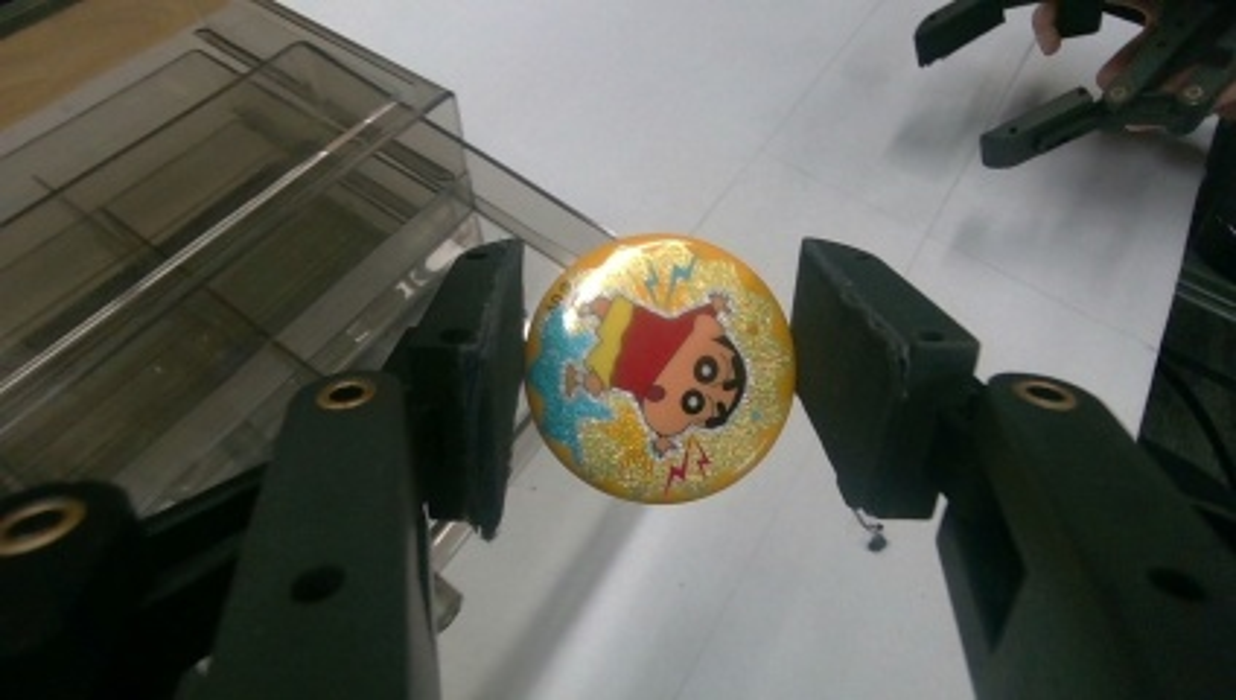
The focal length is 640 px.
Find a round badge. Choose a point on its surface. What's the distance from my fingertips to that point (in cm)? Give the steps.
Where the fingertips would meet: at (645, 322), depth ≈ 10.8 cm
Round badge: at (657, 336), depth ≈ 9.7 cm
Forward = object depth - fingertip depth = 9.7 - 10.8 = -1.1 cm
Right of the fingertips ≈ 0.1 cm
Down from the fingertips ≈ 0.3 cm
Straight-line distance = √(forward² + right² + down²) = √((-1.1)² + 0.1² + 0.3²) = 1.1 cm
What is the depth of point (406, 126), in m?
0.173
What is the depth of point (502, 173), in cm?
17.5
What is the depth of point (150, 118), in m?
0.229
